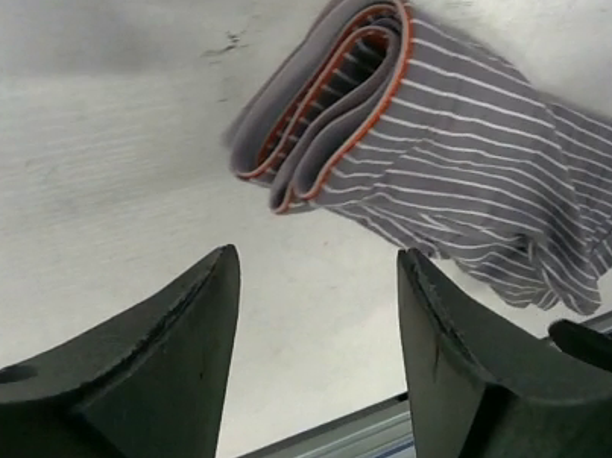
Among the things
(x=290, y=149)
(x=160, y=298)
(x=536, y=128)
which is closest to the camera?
(x=160, y=298)

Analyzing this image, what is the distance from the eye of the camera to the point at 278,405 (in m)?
0.362

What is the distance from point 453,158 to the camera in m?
0.221

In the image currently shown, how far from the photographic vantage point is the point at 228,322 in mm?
139

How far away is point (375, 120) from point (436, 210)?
8.4 centimetres

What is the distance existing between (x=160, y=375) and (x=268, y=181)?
128 millimetres

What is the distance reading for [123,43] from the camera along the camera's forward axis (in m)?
0.167

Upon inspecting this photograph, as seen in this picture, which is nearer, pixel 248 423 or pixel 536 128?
pixel 536 128

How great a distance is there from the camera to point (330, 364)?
0.352 metres

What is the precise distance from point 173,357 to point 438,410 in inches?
1.64

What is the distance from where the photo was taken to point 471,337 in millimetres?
88

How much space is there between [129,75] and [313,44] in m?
0.058

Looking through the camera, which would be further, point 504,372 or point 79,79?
point 79,79

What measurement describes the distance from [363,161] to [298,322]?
14.2 centimetres

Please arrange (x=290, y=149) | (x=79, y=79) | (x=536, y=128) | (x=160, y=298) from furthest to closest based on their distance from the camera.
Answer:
(x=536, y=128) → (x=290, y=149) → (x=79, y=79) → (x=160, y=298)

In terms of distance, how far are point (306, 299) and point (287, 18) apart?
150 mm

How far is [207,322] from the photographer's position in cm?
11.7

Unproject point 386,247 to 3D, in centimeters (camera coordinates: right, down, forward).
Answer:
(4.0, 0.9, 29.2)

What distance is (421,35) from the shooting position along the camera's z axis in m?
0.168

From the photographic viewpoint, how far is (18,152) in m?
0.179

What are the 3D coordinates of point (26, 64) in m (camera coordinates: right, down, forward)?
(-0.075, -0.044, 0.161)

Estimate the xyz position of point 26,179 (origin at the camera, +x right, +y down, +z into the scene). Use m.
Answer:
(-0.085, -0.015, 0.186)

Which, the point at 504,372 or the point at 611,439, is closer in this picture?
the point at 611,439
